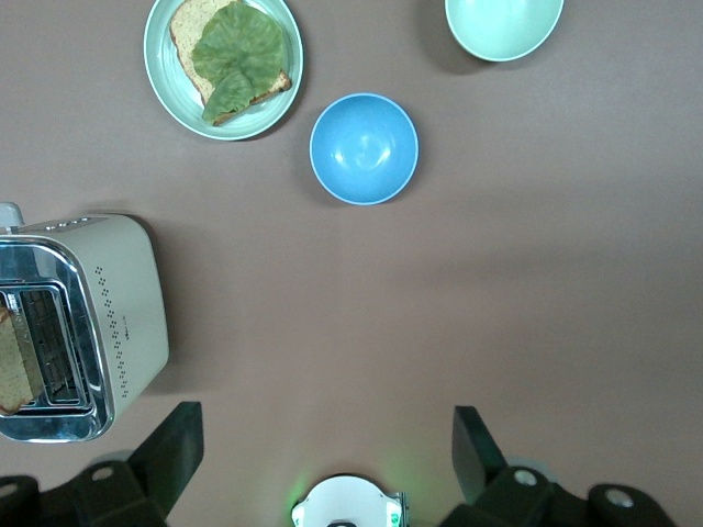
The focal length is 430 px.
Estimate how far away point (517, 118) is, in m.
0.565
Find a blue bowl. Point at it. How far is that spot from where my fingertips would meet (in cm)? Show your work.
Where the fingertips would meet: pixel (328, 429), depth ≈ 16.4 cm
Blue bowl: pixel (365, 148), depth ≈ 57.6 cm
Forward = object depth − fingertip depth = 57.6 − 16.4 = 41.2 cm
Right of the fingertips ≈ 2.4 cm
Down from the fingertips ≈ -22.4 cm
Straight-line distance = √(forward² + right² + down²) = √(41.2² + 2.4² + (-22.4)²) = 47.0 cm
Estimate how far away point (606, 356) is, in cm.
65.3
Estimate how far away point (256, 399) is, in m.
0.683
